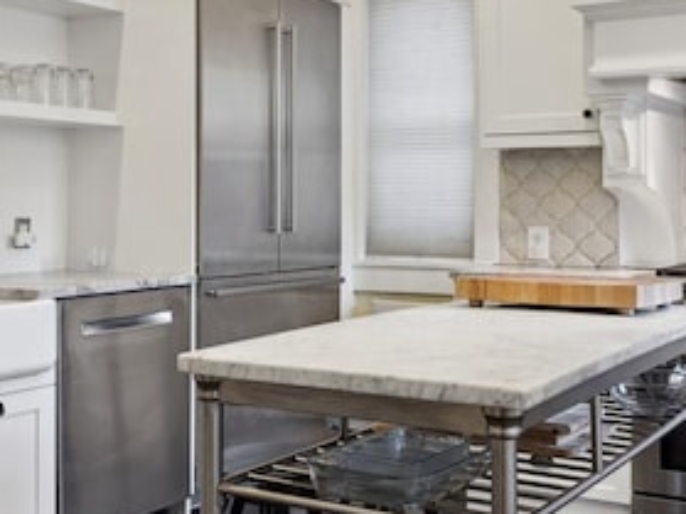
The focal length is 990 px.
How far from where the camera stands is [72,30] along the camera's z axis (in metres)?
4.25

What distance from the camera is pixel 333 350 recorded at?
6.13 ft

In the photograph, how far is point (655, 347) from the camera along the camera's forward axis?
80.8 inches

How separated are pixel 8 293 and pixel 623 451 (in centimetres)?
215

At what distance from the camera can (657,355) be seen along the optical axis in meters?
2.12

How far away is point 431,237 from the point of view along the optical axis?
15.5 feet

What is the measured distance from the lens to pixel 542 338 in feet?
6.57

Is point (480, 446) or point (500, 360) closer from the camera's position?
point (500, 360)

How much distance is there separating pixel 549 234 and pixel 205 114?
1.54 m

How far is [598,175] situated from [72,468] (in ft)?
7.65

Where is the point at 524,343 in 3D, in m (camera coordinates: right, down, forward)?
(0.36, 0.17, 1.94)

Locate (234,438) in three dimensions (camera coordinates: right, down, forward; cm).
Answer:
(-43, 73, 409)

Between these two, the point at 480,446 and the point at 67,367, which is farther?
the point at 67,367

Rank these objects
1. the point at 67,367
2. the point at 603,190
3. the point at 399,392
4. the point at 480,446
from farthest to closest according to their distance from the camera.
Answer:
the point at 603,190 → the point at 67,367 → the point at 480,446 → the point at 399,392

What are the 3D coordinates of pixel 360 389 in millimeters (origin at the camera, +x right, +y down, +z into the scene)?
(31, 216, 1635)

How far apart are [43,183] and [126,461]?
123 cm

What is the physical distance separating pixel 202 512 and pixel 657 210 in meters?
2.59

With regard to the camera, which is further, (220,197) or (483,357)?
(220,197)

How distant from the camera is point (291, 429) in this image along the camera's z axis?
4.34 meters

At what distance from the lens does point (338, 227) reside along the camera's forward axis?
184 inches

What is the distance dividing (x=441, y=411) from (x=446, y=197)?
3.17 m

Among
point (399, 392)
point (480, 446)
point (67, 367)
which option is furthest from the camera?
point (67, 367)

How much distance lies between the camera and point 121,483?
3651 mm
